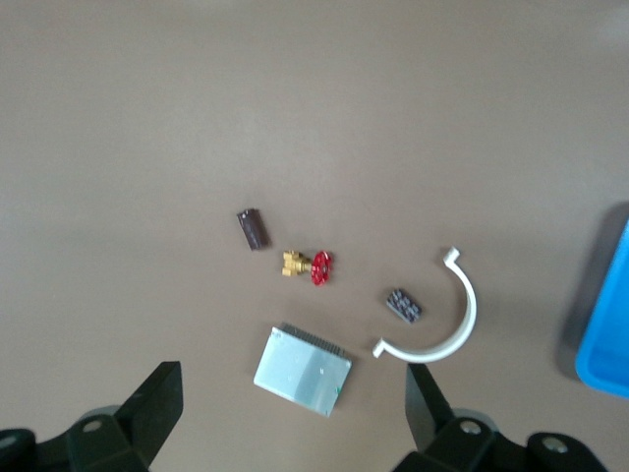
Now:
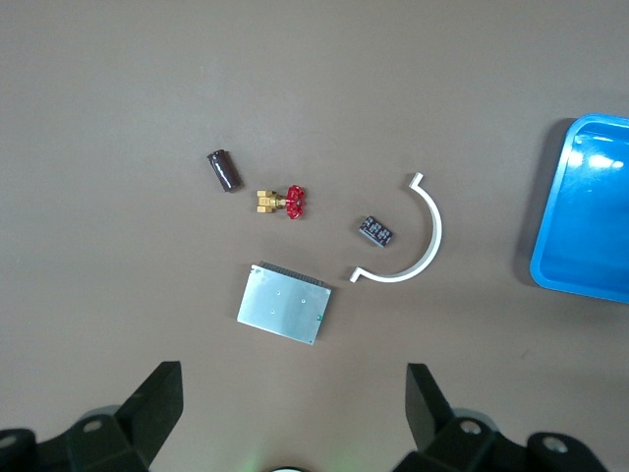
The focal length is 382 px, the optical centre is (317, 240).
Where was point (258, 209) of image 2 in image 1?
[284, 272]
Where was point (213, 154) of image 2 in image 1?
[243, 213]
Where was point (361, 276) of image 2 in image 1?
[384, 352]
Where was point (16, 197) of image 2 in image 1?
[57, 236]
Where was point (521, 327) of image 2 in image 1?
[562, 426]
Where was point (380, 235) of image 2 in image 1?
[408, 311]
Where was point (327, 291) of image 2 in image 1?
[348, 364]
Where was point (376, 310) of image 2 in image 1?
[399, 386]
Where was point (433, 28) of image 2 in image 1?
[482, 97]
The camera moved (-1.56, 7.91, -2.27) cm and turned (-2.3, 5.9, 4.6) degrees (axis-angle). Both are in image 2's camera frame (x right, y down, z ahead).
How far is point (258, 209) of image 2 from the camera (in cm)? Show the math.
Same point in image 1: (284, 272)
Lens distortion: small
Without the rotation = (284, 272) rotated by (2.3, -5.9, -4.6) degrees = (246, 261)
Shift in y = 261 - 209 = 52 px
Pixels from centre = 261 - 240 = 21 px
Depth = (focal length * move down - pixels from centre * move ahead) / shift = (382 * 7.91 - 21 * (-2.27)) / 52 = (3021.62 - (-47.67)) / 52 = 3069.29 / 52 = 59.0 cm
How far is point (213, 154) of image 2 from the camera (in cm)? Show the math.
Same point in image 1: (243, 213)
Lens distortion: small
Without the rotation = (243, 213) rotated by (2.3, -5.9, -4.6) degrees = (198, 204)
Shift in y = 204 - 154 = 50 px
Pixels from centre = 204 - 240 = -36 px
Depth = (focal length * move down - pixels from centre * move ahead) / shift = (382 * 7.91 - (-36) * (-2.27)) / 50 = (3021.62 - 81.72) / 50 = 2939.9 / 50 = 58.8 cm
